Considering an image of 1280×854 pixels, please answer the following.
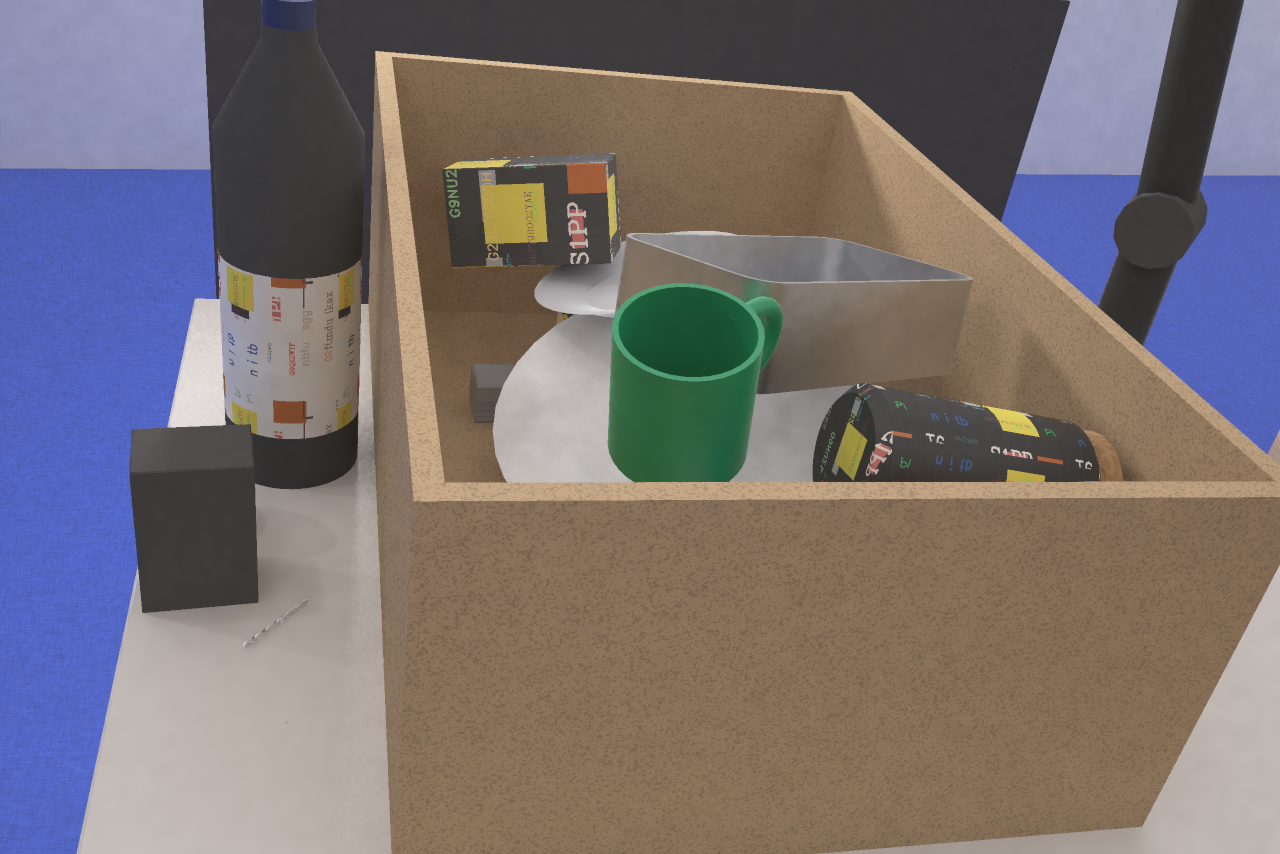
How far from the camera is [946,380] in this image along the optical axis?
33.22 inches

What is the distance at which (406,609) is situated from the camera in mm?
478

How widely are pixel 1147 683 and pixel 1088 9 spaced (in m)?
4.274

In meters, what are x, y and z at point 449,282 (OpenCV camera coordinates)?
(-0.165, -0.125, 1.039)

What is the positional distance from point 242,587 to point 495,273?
1.402 feet

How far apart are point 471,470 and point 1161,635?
0.465 m

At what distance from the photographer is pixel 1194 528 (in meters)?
0.536

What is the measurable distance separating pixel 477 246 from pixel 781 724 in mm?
492

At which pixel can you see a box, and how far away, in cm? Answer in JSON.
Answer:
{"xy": [194, 516], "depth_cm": 66.1}

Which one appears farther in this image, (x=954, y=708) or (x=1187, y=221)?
(x=1187, y=221)

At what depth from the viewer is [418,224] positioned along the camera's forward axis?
100.5cm

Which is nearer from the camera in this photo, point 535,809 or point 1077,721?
point 535,809

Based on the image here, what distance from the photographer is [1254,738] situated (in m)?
0.729

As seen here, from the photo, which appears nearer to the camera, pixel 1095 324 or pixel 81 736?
pixel 1095 324

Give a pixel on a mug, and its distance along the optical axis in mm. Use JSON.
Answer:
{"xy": [680, 409], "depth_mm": 567}

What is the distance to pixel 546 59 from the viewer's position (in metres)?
1.260

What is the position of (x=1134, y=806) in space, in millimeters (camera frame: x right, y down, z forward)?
(264, 203, 643)

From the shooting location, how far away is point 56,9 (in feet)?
10.302

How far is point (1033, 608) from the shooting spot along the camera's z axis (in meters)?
0.543
